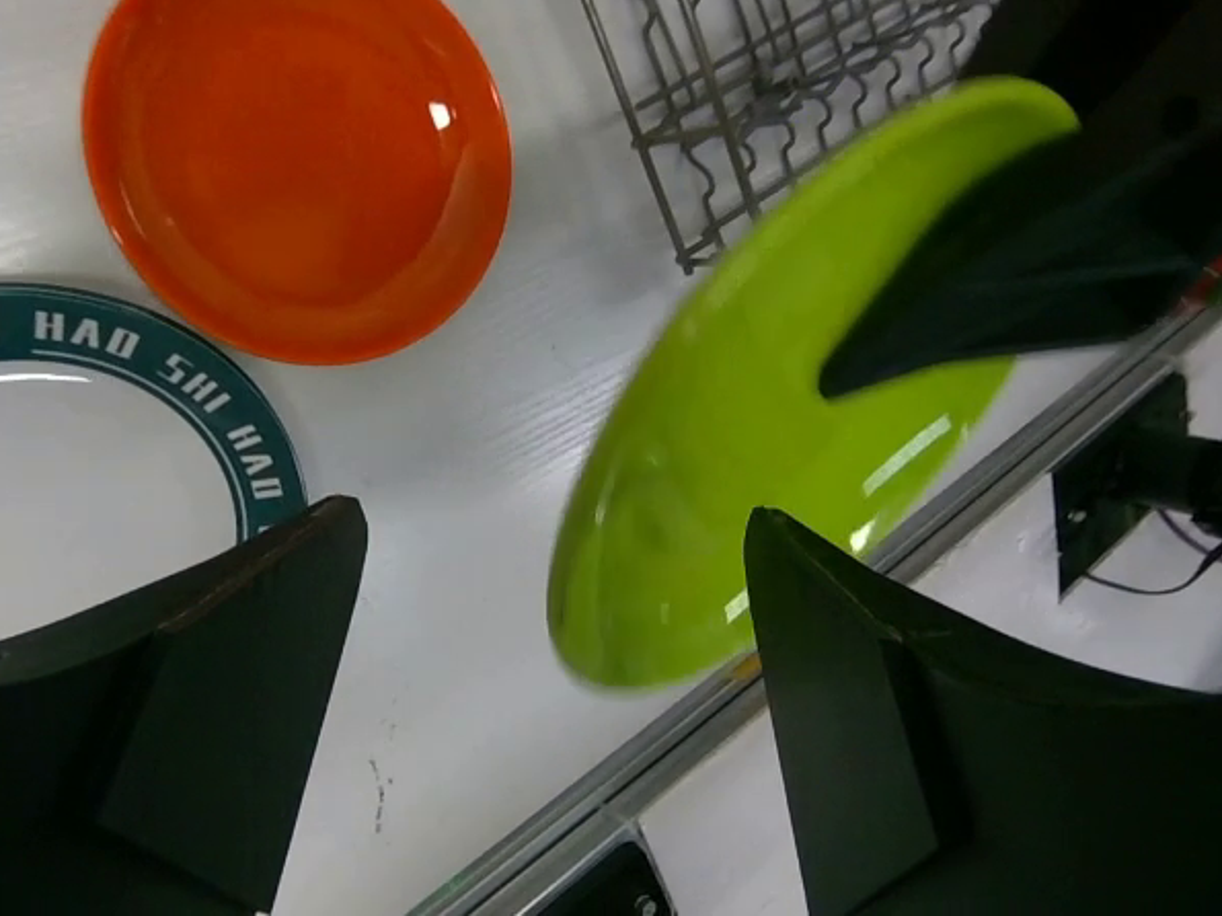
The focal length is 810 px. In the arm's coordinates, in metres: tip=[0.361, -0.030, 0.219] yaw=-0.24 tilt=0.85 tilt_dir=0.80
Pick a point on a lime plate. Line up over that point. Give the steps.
Lime plate: pixel (719, 428)
Where the gripper would land: (548, 520)
Error right in the image ≈ 0.035 m
Error up in the image ≈ 0.015 m
Image right, in the arm's axes = (cos(yaw), sin(yaw)) = (cos(-0.24), sin(-0.24)) = (0.971, -0.238)
Image up, in the arm's axes = (-sin(yaw), cos(yaw)) = (0.238, 0.971)
Move = error right × image right + error up × image up = 0.035 × (0.971, -0.238) + 0.015 × (0.238, 0.971) = (0.038, 0.006) m
New position = tip + move = (0.361, -0.030) + (0.038, 0.006) = (0.399, -0.024) m
Length of the move = √(0.038² + 0.006²) = 0.038 m
Already lined up (within 0.02 m)? 0.038 ≥ 0.02, so no
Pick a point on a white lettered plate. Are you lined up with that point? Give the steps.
White lettered plate: pixel (103, 452)
Where the gripper would land: (548, 520)
Error right in the image ≈ -0.076 m
Error up in the image ≈ -0.018 m (measured in the arm's xy plane; from this camera angle, the point appears above the landing spot)
Image right, in the arm's axes = (cos(yaw), sin(yaw)) = (cos(-0.24), sin(-0.24)) = (0.971, -0.238)
Image up, in the arm's axes = (-sin(yaw), cos(yaw)) = (0.238, 0.971)
Move = error right × image right + error up × image up = -0.076 × (0.971, -0.238) + (-0.018) × (0.238, 0.971) = (-0.078, 0.001) m
New position = tip + move = (0.361, -0.030) + (-0.078, 0.001) = (0.283, -0.029) m
Length of the move = √((-0.078)² + 0.001²) = 0.078 m
Lined up (within 0.02 m)? 0.078 ≥ 0.02, so no
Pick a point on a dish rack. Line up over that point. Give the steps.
Dish rack: pixel (752, 44)
Where the gripper would land: (548, 520)
Error right in the image ≈ 0.221 m
Error up in the image ≈ 0.163 m
Image right, in the arm's axes = (cos(yaw), sin(yaw)) = (cos(-0.24), sin(-0.24)) = (0.971, -0.238)
Image up, in the arm's axes = (-sin(yaw), cos(yaw)) = (0.238, 0.971)
Move = error right × image right + error up × image up = 0.221 × (0.971, -0.238) + 0.163 × (0.238, 0.971) = (0.253, 0.106) m
New position = tip + move = (0.361, -0.030) + (0.253, 0.106) = (0.614, 0.076) m
Length of the move = √(0.253² + 0.106²) = 0.274 m
Already lined up (within 0.02 m)? 0.274 ≥ 0.02, so no
